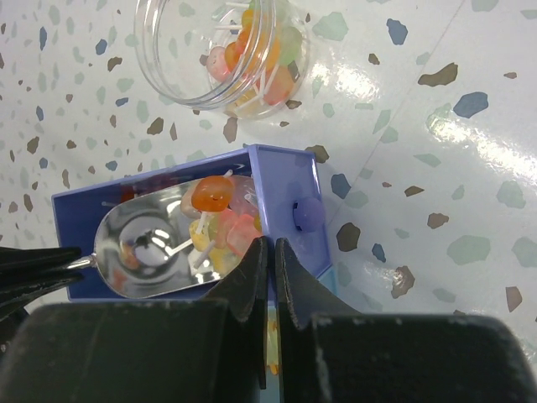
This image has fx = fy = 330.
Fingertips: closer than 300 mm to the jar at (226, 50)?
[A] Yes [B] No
[A] Yes
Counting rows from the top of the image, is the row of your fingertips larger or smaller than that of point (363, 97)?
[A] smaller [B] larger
[B] larger
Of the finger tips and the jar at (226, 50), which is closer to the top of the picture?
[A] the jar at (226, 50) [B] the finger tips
[A] the jar at (226, 50)
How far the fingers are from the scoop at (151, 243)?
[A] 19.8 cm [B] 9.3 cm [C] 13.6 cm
[B] 9.3 cm
